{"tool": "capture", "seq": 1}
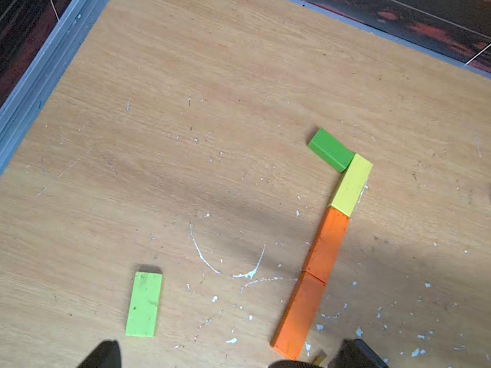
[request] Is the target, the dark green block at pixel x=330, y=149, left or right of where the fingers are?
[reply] right
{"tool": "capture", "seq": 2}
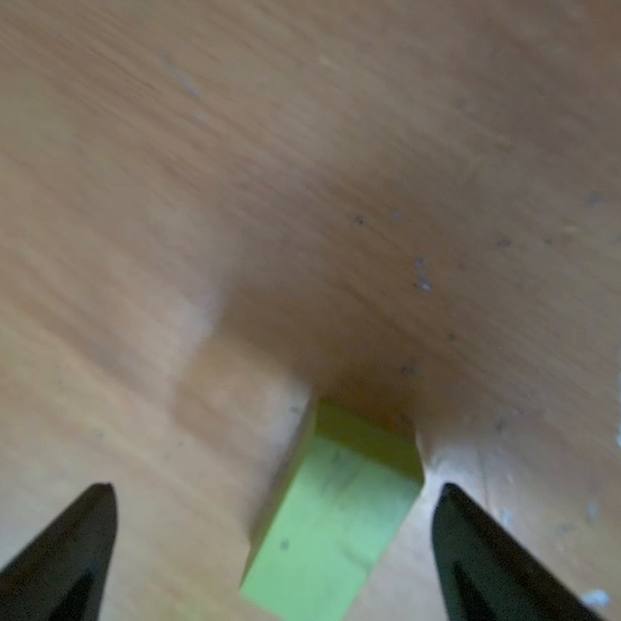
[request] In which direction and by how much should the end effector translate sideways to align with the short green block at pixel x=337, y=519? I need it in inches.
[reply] right 0.7 inches
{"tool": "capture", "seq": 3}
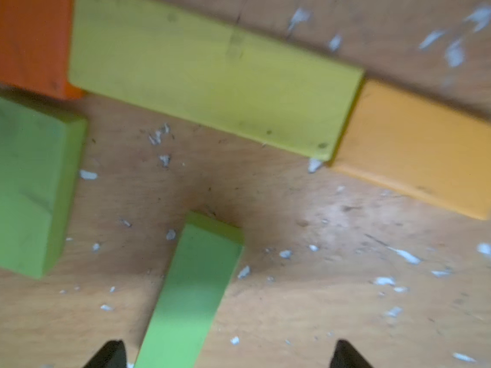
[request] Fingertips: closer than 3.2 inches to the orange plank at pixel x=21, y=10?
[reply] no
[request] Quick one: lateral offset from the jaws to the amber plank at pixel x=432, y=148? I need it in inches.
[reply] right 2.7 inches
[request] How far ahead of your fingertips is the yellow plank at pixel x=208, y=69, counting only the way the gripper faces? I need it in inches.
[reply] about 1.3 inches
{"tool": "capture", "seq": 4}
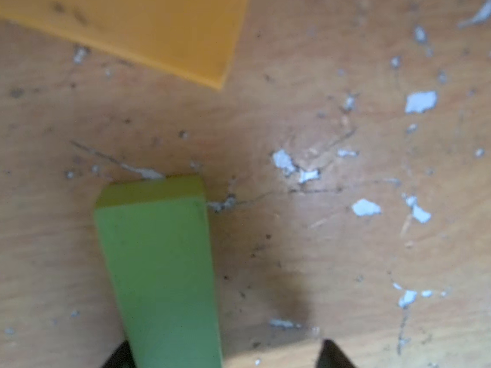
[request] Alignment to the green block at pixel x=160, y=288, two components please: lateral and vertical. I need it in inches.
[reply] left 0.6 inches, up 1.4 inches
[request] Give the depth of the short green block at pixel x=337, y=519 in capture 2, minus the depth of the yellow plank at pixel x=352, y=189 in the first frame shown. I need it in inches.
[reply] -11.7 inches
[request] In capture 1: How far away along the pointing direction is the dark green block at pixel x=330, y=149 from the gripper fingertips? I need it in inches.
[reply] about 12.8 inches
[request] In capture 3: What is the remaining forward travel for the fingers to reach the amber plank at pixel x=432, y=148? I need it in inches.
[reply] about 1.1 inches
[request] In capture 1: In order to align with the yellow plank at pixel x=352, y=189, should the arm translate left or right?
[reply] right
